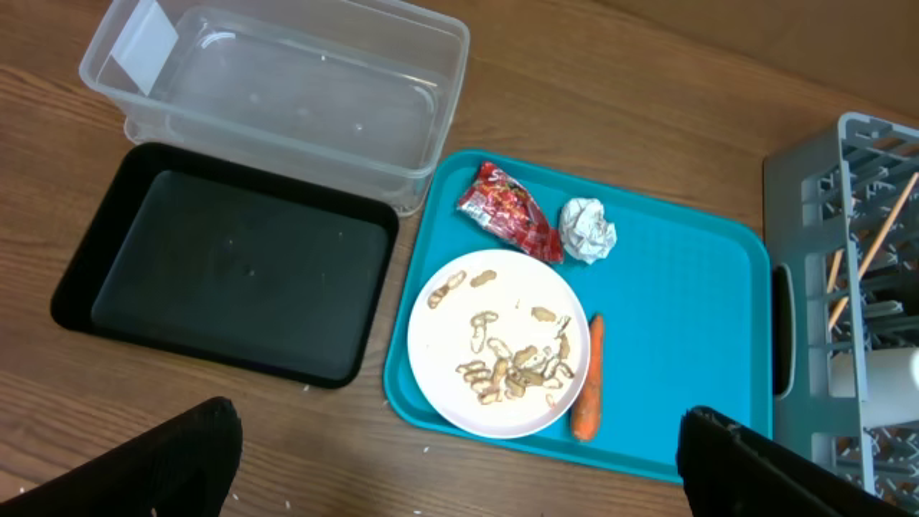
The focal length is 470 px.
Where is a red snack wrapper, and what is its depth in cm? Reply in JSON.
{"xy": [496, 201], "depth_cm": 50.9}
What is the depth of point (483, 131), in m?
0.56
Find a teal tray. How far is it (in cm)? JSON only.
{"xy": [678, 287], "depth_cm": 53.6}
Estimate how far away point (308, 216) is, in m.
0.49
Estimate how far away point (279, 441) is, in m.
0.43
